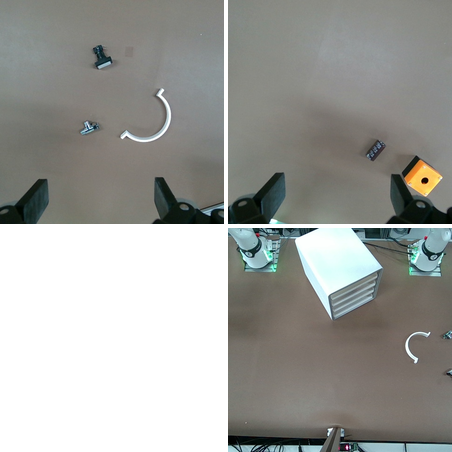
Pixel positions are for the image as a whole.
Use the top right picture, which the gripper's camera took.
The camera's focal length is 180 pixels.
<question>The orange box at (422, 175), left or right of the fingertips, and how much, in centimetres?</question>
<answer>22 right</answer>
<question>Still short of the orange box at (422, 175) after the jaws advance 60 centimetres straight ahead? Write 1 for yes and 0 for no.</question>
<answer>0</answer>
